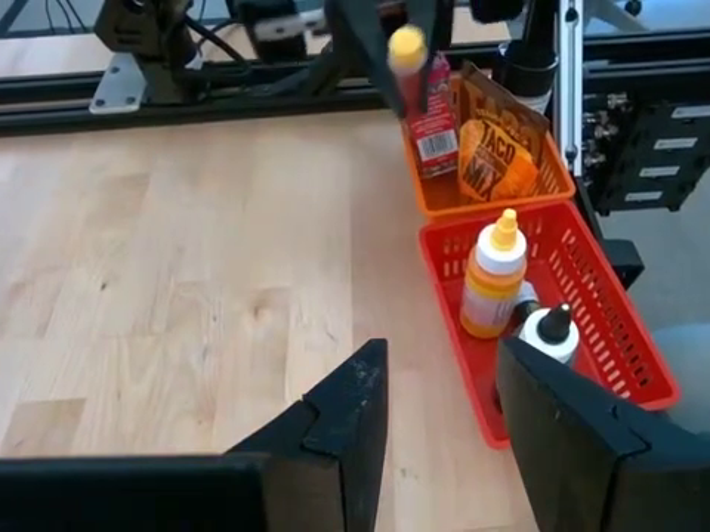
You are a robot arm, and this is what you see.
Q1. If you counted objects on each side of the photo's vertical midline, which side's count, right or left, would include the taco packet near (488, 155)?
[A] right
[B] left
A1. [A]

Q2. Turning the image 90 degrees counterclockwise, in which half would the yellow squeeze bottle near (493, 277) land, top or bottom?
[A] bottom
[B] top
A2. [B]

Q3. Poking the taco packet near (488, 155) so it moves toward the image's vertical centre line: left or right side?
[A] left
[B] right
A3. [B]

